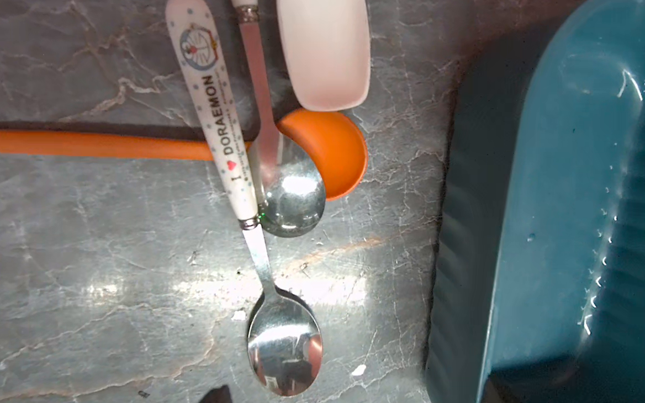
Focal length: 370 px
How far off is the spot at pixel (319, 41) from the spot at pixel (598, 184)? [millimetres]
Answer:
Somewhere around 201 mm.
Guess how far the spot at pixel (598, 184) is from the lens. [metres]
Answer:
It's 0.225 m away.
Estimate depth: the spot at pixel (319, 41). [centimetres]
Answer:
About 15.3 cm.
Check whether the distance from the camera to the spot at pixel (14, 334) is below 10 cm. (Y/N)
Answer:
N
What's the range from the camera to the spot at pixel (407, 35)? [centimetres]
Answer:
17.4 cm.
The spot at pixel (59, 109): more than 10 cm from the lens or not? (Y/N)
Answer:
Y
